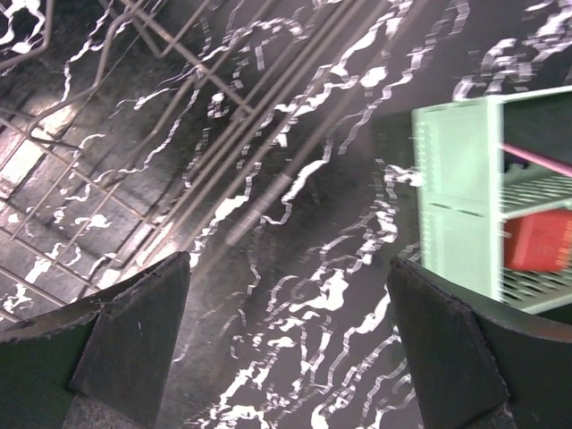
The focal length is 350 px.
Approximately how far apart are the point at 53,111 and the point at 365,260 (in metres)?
0.275

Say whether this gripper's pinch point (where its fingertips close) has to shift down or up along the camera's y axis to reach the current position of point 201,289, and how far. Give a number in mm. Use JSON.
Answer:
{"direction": "down", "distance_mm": 40}

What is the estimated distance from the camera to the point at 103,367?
8.2cm

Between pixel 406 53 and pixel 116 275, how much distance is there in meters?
0.301

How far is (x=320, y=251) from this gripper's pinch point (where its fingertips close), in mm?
167

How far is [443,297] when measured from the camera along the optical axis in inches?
3.80

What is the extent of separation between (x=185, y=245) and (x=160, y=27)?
0.163 metres

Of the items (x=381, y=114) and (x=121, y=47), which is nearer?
(x=121, y=47)

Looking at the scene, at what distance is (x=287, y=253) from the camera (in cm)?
30.6

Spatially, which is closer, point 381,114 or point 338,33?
point 338,33

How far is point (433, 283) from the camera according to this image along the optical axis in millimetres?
108

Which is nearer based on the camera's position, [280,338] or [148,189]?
[148,189]

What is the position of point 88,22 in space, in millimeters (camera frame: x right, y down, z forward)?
(-138, -135, 239)

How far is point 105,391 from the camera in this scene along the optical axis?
83 millimetres

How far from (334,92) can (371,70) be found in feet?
0.122

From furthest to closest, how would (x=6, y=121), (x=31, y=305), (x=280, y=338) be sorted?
(x=280, y=338)
(x=31, y=305)
(x=6, y=121)

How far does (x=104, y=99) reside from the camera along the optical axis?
0.250m

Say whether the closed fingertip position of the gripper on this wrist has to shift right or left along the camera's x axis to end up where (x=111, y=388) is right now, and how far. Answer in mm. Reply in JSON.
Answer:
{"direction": "left", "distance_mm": 42}

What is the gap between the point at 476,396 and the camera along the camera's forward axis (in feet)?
0.261

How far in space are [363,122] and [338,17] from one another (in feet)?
0.279

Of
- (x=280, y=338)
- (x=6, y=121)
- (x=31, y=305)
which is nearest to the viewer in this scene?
(x=6, y=121)

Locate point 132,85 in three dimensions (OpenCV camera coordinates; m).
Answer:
(-0.114, -0.097, 0.252)

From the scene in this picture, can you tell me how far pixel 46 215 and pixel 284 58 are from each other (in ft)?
0.708

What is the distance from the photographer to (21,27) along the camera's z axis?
0.231 meters

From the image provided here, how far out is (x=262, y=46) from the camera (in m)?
0.268

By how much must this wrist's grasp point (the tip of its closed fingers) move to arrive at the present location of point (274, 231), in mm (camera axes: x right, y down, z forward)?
(-11, -8, 150)

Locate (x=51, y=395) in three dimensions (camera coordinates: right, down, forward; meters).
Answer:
(-0.045, 0.033, 0.065)
